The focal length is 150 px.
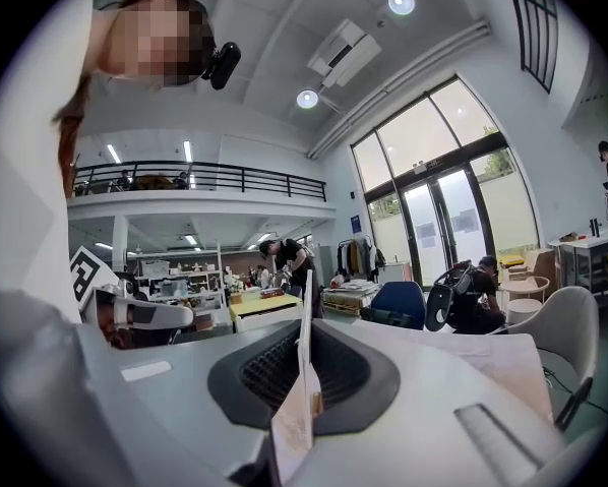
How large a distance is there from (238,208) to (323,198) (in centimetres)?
281.9

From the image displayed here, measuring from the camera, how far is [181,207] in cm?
262.9

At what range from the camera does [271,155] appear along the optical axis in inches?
172.83

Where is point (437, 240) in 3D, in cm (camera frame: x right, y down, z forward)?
(279.7, -7.4, 258.1)

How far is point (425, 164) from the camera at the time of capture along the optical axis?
8.345 ft

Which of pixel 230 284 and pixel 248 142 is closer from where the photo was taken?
pixel 230 284

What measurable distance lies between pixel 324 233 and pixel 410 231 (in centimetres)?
272.7

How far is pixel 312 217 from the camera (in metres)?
4.299

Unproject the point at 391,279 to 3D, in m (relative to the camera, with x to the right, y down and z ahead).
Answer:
(1.913, 0.777, 3.002)

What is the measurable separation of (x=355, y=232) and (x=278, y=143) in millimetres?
3704

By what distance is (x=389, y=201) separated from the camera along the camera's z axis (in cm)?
349.2

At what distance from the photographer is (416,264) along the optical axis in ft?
9.738

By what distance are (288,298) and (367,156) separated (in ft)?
14.470

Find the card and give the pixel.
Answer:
(294,424)

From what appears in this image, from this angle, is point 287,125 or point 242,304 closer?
point 242,304

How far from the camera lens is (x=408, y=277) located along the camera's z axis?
9.469 feet

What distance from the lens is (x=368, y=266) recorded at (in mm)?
3328

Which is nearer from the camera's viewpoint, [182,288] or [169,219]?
[182,288]
